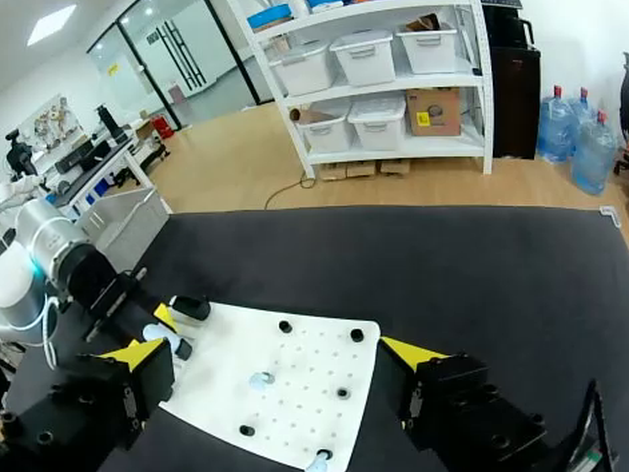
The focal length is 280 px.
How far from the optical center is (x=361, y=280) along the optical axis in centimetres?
32.2

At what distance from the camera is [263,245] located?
41.2cm

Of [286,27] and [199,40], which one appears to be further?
[199,40]

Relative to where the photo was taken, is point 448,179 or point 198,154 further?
point 198,154

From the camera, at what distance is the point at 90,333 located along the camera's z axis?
0.261 m

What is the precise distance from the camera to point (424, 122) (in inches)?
57.41

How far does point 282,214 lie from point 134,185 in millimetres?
3521

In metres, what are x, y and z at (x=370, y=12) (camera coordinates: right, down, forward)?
(0.387, -1.356, 1.303)

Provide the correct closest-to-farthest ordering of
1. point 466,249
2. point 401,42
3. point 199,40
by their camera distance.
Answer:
point 466,249
point 401,42
point 199,40

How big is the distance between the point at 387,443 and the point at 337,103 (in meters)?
1.744

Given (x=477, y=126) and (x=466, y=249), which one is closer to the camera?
(x=466, y=249)

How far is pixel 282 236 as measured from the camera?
1.362 feet

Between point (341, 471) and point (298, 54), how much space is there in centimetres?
157.3

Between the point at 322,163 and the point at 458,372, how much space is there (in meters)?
1.868

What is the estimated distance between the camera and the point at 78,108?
304.2cm

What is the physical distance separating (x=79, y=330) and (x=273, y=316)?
1.434 ft

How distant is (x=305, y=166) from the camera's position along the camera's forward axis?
1.795 meters

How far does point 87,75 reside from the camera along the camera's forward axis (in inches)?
119.55

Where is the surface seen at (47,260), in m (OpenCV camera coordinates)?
(-0.341, 0.029, 0.241)

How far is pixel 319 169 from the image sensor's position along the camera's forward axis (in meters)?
1.860

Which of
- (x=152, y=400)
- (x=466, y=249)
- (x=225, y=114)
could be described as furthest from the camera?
(x=225, y=114)

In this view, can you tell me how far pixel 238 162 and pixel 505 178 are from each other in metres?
2.091

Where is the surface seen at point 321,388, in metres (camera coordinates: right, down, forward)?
(0.009, 0.144, 0.241)
